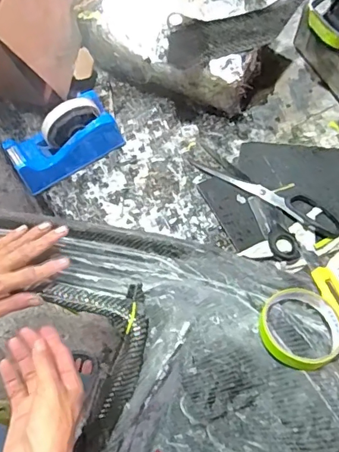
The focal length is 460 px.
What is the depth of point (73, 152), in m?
0.621
